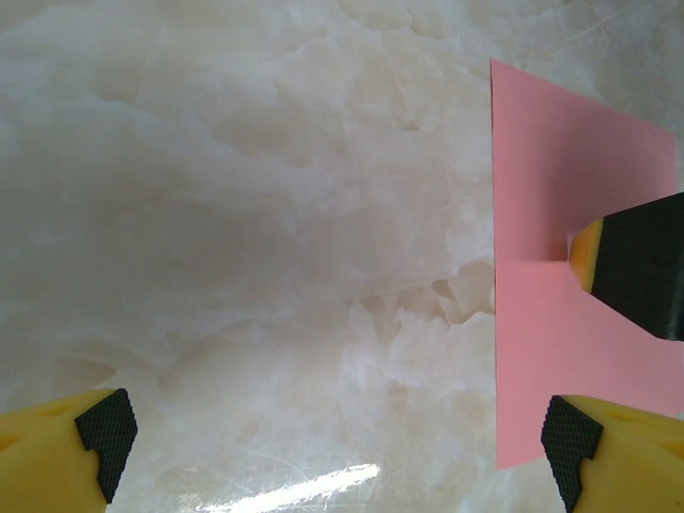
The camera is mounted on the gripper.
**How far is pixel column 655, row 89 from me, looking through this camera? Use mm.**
293 millimetres

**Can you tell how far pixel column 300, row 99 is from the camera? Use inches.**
6.0 inches

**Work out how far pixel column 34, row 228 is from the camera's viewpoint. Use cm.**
11.0 centimetres

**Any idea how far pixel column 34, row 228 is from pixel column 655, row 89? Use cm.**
37.3 centimetres

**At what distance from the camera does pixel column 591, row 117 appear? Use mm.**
249 millimetres

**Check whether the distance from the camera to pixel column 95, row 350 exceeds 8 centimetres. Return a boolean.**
True

